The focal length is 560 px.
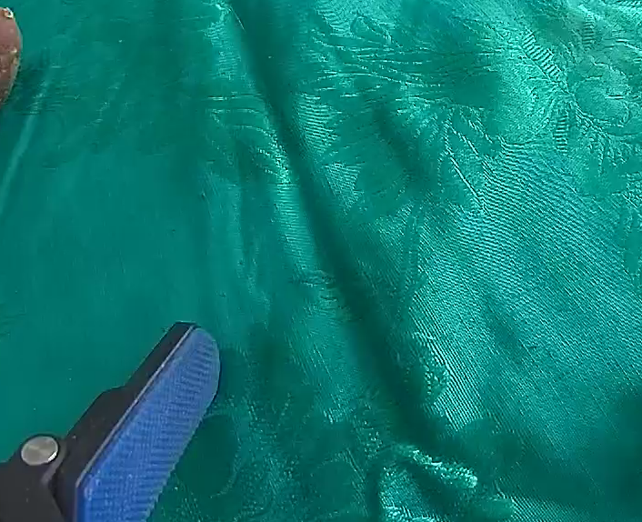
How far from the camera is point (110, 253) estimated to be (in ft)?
0.469

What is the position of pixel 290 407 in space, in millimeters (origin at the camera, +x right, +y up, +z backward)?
(-7, -31, -116)

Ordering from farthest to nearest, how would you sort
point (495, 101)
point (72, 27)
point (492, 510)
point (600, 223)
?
point (72, 27), point (495, 101), point (600, 223), point (492, 510)

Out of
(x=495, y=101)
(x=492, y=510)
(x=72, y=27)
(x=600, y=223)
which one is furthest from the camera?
(x=72, y=27)

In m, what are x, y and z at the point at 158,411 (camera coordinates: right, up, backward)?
(-0.030, -0.027, -0.096)

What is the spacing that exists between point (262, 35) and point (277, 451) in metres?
0.125

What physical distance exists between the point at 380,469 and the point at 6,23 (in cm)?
17.8

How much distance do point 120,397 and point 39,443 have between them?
1.8cm

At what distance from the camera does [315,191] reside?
0.138 metres

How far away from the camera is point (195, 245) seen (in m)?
0.139

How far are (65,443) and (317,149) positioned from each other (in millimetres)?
95

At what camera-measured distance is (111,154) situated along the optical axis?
159 mm

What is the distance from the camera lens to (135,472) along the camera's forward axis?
0.086 metres

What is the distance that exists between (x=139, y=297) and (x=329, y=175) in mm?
57

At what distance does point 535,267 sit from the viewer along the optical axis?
117 millimetres

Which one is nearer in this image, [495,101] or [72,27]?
[495,101]

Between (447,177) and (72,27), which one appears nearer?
(447,177)

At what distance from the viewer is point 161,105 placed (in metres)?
0.164

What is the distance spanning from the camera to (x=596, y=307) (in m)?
0.109

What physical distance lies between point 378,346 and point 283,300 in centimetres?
2.4

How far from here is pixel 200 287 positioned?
0.436 feet

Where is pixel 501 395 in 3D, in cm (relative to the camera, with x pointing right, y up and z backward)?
(3.5, -2.8, -10.7)
